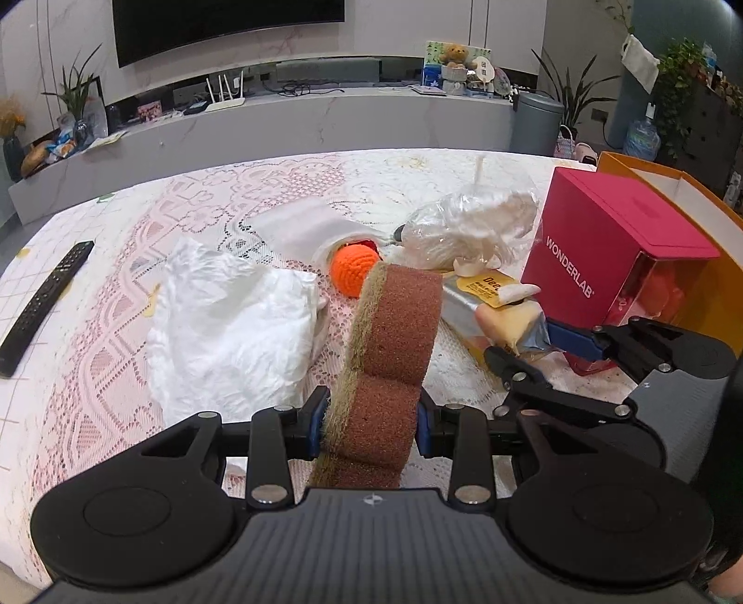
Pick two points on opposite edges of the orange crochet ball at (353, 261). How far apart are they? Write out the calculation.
Physical span ≈ 4.1 cm
Opposite edges: (338, 290), (363, 245)
Span in pixels = sqrt((363 - 338)^2 + (290 - 245)^2) = 51 px
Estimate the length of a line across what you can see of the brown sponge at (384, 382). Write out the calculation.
Physical span ≈ 2.9 cm
Opposite edges: (341, 372), (419, 391)
Span in pixels = sqrt((419 - 341)^2 + (391 - 372)^2) = 80 px
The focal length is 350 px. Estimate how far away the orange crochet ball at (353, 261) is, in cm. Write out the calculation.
Distance = focal length * physical span / span in pixels = 350 * 4.1 / 51 = 28.1 cm
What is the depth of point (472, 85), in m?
1.499
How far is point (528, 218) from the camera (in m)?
0.225
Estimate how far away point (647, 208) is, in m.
0.194
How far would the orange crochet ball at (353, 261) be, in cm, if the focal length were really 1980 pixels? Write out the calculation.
Distance = focal length * physical span / span in pixels = 1980 * 4.1 / 51 = 159.2 cm
